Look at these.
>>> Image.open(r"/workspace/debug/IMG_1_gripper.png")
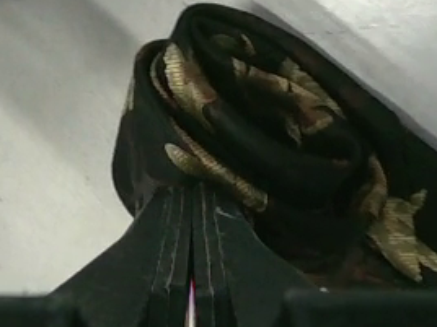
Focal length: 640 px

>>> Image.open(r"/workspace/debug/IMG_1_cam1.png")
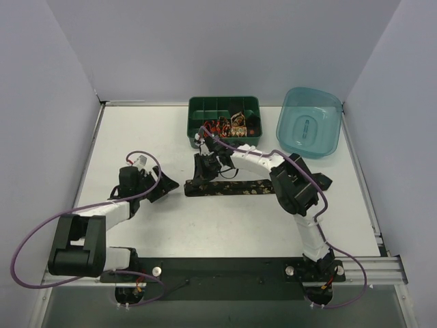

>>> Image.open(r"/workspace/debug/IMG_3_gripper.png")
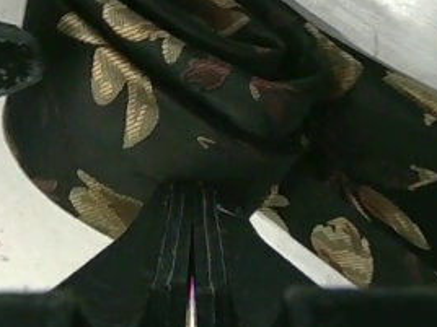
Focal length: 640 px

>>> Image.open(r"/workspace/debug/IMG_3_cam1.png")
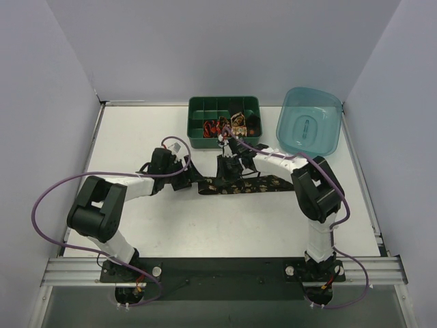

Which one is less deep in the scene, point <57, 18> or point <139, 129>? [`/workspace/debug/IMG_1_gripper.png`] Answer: point <139, 129>
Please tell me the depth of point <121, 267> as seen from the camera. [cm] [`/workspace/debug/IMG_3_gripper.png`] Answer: 9.0 centimeters
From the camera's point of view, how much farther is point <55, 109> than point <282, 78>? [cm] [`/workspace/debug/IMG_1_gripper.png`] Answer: 8.6 centimeters
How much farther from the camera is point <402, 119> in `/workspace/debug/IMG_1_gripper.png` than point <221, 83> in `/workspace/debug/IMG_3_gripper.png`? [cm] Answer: 2.2 centimeters
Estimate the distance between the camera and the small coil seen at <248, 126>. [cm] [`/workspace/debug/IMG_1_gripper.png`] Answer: 14.1 centimeters
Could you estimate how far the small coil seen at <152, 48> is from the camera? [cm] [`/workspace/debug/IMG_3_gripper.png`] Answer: 13.1 centimeters
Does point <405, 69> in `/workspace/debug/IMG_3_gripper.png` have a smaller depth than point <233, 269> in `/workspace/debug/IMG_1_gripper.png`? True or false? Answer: false
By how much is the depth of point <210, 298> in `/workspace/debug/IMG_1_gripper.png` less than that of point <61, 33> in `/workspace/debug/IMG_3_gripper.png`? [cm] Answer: 5.9 centimeters
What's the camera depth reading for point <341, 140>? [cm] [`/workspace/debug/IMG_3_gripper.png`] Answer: 15.1 centimeters
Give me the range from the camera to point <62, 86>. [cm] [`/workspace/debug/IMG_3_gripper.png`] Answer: 14.3 centimeters
